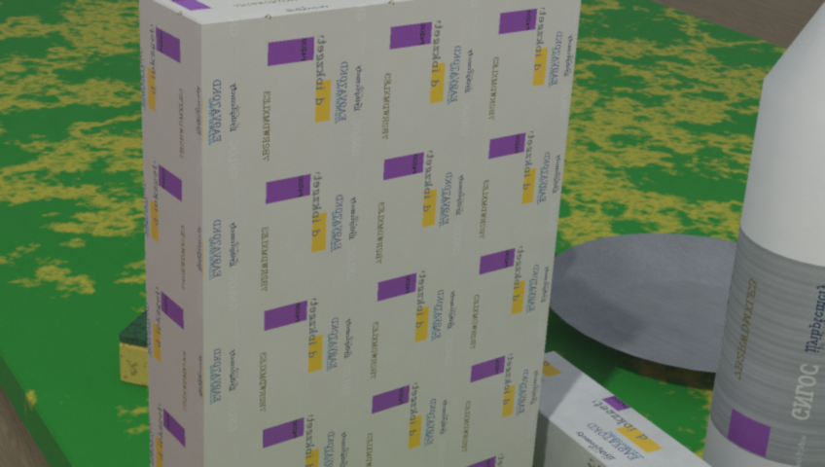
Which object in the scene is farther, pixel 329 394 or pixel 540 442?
pixel 540 442

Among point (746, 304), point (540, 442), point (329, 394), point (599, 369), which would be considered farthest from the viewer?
point (599, 369)

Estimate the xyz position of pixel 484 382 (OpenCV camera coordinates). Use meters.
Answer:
(0.036, 0.076, 0.693)

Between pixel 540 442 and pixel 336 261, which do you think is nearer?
pixel 336 261

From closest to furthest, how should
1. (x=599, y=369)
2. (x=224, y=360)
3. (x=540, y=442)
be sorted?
(x=224, y=360), (x=540, y=442), (x=599, y=369)

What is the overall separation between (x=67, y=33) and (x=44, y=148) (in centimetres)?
38.9

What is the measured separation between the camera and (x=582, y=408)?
0.764 metres

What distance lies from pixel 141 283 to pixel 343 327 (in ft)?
1.249

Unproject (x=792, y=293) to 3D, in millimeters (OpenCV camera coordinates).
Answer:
(191, 30, 685)

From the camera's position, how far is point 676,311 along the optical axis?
96.4cm

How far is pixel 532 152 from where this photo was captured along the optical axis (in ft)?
2.151

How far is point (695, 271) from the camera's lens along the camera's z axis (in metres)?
1.021

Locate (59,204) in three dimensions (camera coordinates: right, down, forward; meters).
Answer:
(-0.283, -0.023, 1.093)

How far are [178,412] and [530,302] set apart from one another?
0.619 feet

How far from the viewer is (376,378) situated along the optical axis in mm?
647

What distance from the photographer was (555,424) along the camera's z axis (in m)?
0.748

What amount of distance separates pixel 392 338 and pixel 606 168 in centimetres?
63.6

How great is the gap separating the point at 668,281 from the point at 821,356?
1.054 feet

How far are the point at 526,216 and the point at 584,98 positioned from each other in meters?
0.791

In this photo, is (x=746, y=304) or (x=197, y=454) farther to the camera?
(x=746, y=304)

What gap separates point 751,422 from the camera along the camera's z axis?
0.721 metres

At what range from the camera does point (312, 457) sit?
0.641 meters

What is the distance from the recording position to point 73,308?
3.039 ft
